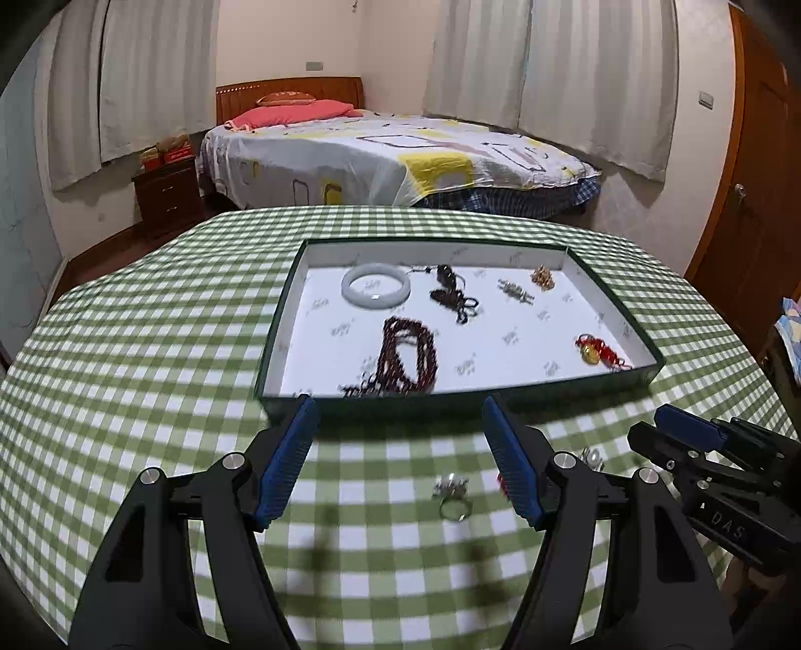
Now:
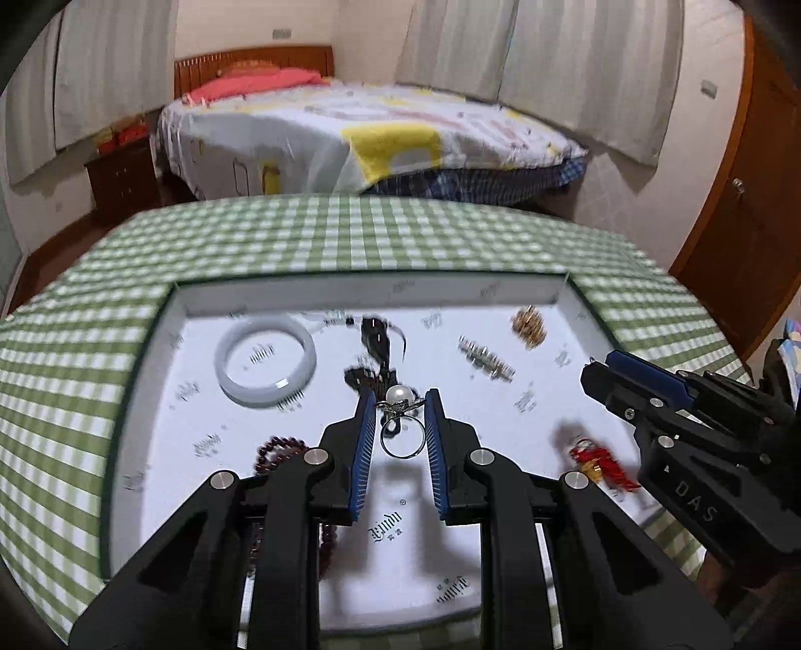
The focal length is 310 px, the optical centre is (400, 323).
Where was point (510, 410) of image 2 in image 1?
[534, 318]
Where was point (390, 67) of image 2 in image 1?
[416, 99]
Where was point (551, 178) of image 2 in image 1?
[568, 199]
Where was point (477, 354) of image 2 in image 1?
[510, 289]
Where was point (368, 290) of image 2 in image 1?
[436, 253]
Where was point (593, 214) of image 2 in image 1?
[609, 230]
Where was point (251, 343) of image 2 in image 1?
[363, 279]
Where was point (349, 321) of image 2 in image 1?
[427, 270]
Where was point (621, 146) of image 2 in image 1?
[630, 165]
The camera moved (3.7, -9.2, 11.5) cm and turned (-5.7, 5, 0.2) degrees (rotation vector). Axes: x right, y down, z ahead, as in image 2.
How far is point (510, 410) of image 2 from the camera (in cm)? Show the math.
Match in image 1: (534, 318)
Lens distortion: too large to triangulate
Depth by eye ≈ 18.7 cm
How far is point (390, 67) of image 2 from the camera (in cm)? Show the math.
Match in image 1: (416, 99)
Lens distortion: too large to triangulate
Depth by eye ≈ 167.4 cm
